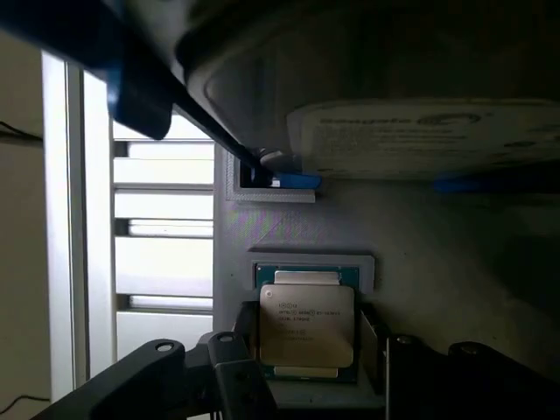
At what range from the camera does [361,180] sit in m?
0.158

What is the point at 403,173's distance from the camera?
0.422 ft

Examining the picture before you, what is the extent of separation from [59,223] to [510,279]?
0.219 meters

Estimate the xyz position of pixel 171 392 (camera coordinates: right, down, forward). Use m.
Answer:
(-0.031, 0.051, 0.097)

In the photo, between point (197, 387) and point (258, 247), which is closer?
point (197, 387)

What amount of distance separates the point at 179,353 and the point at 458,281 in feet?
0.415

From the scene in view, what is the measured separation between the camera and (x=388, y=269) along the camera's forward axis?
160mm

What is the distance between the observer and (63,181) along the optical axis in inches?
6.75

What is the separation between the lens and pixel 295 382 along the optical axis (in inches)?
6.08

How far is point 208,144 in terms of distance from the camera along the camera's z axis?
0.168 meters

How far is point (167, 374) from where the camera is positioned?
0.095 m

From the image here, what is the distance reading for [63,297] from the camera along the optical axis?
175 millimetres

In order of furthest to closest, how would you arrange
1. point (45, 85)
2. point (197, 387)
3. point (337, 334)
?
point (45, 85) > point (337, 334) > point (197, 387)

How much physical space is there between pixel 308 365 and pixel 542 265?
0.115 m

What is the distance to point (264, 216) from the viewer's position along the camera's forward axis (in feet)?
0.528

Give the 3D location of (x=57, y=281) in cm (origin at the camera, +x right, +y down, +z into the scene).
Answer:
(-11.3, 3.4, 17.4)

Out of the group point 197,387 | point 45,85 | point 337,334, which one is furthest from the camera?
point 45,85

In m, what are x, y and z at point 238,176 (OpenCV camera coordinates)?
(-0.015, -0.013, 0.122)

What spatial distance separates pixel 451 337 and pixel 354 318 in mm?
52

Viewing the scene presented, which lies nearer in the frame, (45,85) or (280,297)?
(280,297)

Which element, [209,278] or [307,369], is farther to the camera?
[209,278]

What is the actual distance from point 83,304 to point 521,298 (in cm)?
21.5

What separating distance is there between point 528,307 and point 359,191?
0.095 m
